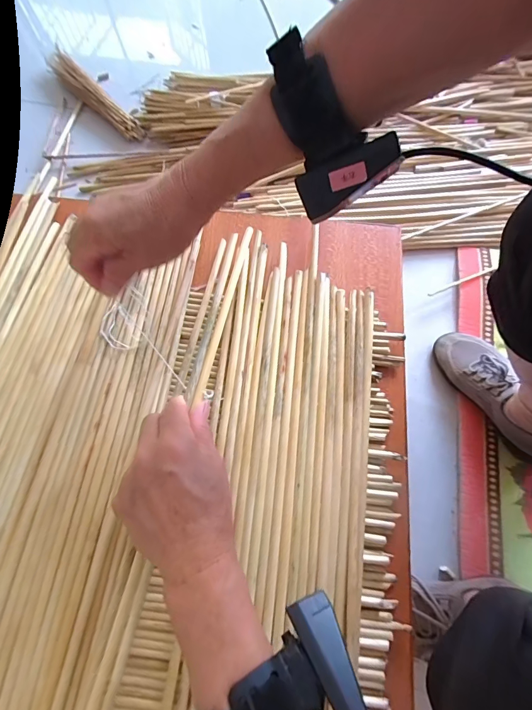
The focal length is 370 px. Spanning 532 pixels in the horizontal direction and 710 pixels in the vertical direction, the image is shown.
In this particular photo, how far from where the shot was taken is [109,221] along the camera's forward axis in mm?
266

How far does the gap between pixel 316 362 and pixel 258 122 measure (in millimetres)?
217

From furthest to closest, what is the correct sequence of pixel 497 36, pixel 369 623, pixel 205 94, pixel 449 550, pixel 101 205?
1. pixel 205 94
2. pixel 449 550
3. pixel 369 623
4. pixel 101 205
5. pixel 497 36

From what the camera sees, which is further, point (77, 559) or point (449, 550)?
point (449, 550)

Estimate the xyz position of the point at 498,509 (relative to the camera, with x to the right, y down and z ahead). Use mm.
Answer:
(347, 230, 544)

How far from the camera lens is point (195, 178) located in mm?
253

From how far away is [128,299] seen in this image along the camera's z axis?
394 millimetres

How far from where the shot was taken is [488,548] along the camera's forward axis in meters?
0.53

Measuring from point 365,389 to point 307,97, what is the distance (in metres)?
0.25

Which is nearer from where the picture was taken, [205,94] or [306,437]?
[306,437]

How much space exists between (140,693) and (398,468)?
287mm

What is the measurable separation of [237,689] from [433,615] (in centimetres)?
35.6

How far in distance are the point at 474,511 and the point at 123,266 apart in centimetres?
58.3

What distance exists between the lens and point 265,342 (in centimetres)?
38.4

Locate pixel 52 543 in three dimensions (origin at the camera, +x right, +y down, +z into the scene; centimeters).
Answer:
(-18.8, 16.6, 32.2)

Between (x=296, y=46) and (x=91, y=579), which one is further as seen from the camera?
(x=91, y=579)

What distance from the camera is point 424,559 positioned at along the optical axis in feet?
1.74

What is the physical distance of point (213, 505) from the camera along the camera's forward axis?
25.7 cm

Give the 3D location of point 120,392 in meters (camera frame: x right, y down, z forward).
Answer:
(-0.146, 0.038, 0.368)

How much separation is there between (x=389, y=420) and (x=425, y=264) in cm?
44.1

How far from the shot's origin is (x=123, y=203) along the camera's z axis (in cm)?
26.7

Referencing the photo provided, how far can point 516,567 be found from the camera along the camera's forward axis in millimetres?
518

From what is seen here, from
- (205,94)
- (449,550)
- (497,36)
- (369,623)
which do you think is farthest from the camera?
(205,94)
